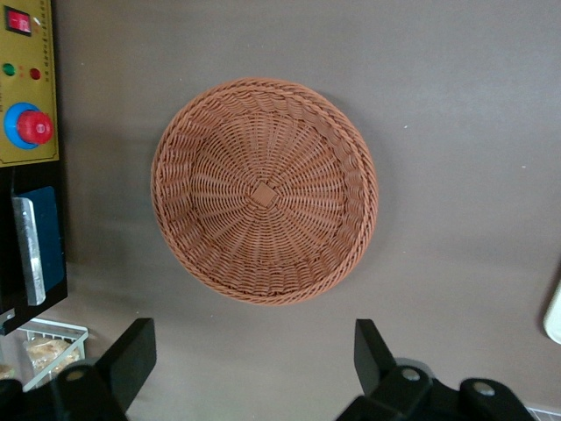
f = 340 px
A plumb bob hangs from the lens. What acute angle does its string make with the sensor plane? 71 deg
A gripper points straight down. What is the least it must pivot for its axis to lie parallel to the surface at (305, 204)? 84 deg
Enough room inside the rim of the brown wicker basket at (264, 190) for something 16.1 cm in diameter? yes
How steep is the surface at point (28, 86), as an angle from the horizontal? 86 deg
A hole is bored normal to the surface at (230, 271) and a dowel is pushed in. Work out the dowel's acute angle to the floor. 33 deg
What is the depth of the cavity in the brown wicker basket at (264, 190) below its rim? 4.5 cm
